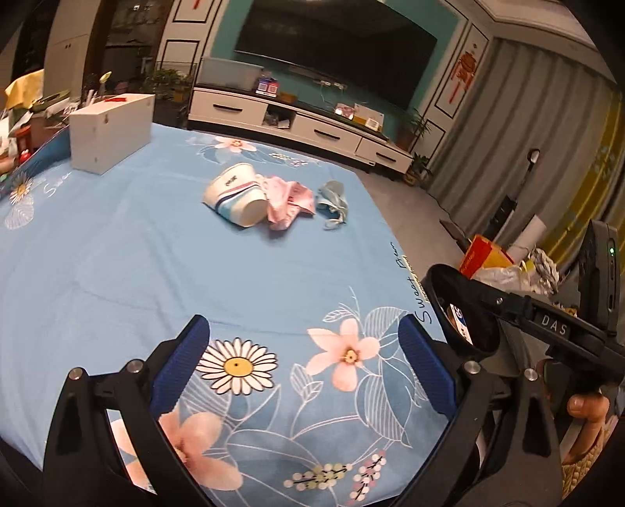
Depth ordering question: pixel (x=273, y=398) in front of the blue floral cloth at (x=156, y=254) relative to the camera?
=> Yes
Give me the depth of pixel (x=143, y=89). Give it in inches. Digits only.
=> 50.3
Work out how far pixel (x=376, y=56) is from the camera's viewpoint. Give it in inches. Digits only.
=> 60.2
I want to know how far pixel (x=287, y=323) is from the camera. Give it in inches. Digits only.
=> 9.7
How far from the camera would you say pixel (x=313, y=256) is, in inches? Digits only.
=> 13.4
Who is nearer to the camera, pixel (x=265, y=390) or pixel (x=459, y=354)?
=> pixel (x=265, y=390)
